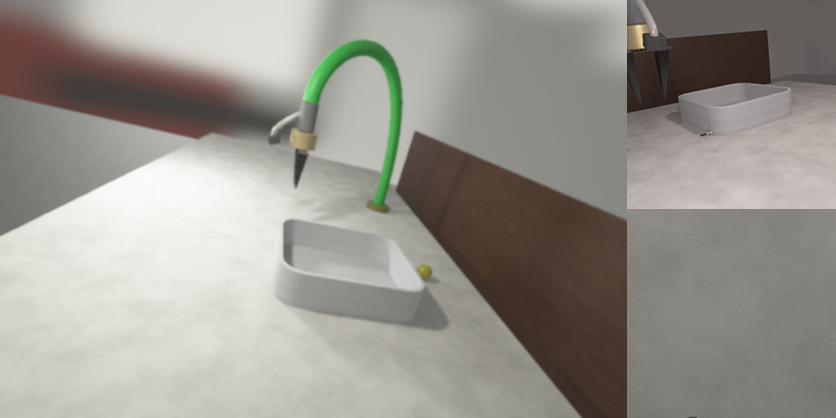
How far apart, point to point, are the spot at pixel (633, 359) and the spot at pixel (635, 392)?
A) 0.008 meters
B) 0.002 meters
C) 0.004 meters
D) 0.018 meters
D
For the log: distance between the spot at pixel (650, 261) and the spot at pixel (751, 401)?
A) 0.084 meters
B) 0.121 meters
A
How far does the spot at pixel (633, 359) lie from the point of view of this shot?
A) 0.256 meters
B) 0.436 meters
A
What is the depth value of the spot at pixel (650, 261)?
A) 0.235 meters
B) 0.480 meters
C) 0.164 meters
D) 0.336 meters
A
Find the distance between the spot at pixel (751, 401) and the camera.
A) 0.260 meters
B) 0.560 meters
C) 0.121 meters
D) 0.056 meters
A
